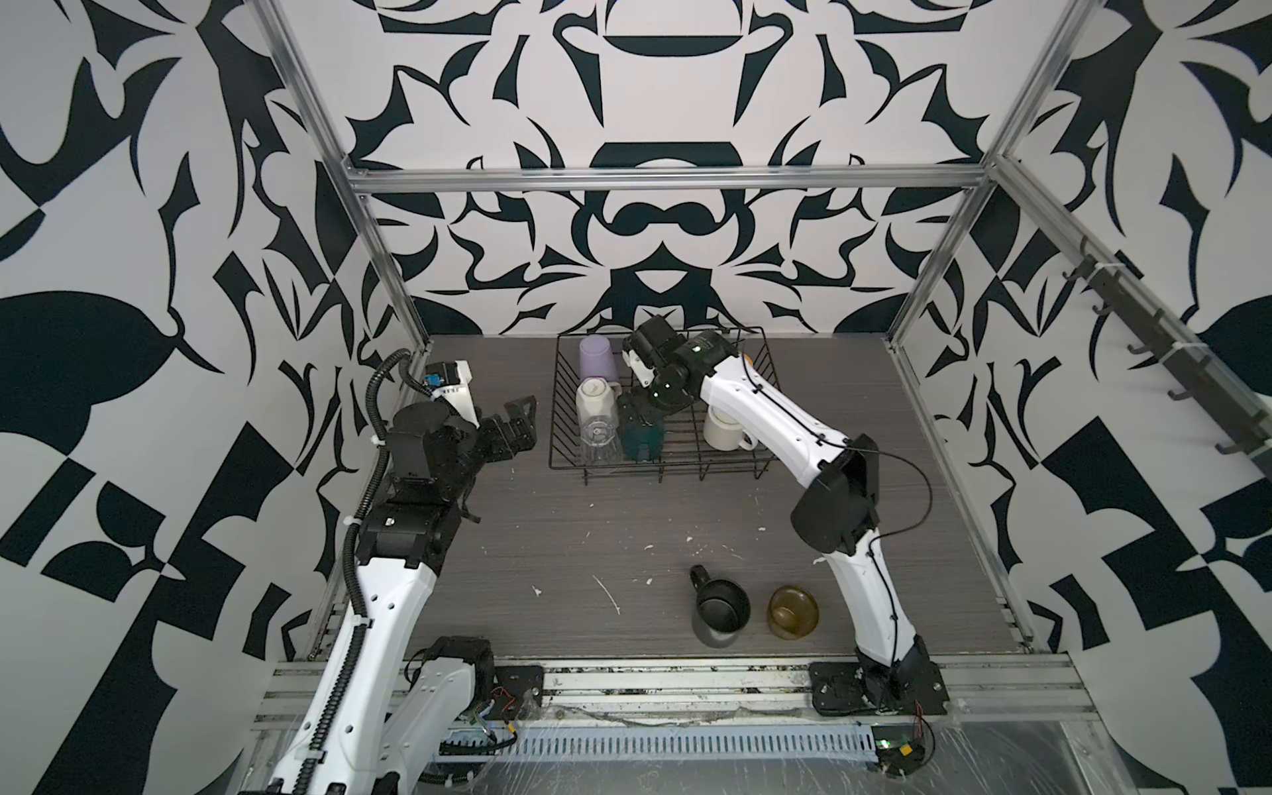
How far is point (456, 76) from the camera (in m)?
0.83
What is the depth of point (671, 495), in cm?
96.9
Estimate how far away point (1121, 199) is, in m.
0.71
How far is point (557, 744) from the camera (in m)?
0.71
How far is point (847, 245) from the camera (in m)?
1.09
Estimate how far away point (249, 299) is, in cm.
73.4
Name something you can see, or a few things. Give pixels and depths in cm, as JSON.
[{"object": "clear glass cup", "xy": [599, 446], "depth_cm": 92.2}, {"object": "olive green glass cup", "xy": [794, 612], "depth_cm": 82.0}, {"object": "black mug", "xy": [723, 605], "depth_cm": 83.1}, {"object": "aluminium frame", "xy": [993, 179], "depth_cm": 91.9}, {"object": "small green circuit board", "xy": [900, 751], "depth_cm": 71.4}]
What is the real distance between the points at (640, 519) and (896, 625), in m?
0.44
